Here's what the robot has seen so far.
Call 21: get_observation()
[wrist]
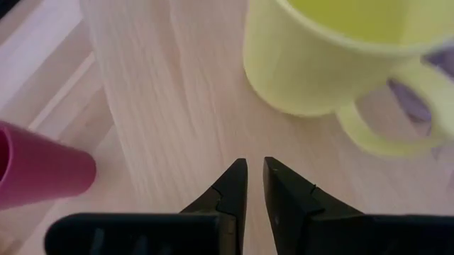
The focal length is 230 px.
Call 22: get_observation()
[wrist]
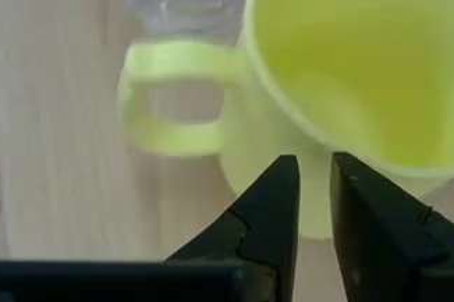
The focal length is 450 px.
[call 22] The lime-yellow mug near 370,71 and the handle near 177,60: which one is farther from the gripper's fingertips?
the lime-yellow mug
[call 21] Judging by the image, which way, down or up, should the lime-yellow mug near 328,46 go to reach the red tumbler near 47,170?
down
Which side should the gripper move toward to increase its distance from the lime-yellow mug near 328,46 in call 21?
left
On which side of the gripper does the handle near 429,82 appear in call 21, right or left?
right
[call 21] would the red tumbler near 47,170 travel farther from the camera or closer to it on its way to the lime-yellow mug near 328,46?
closer
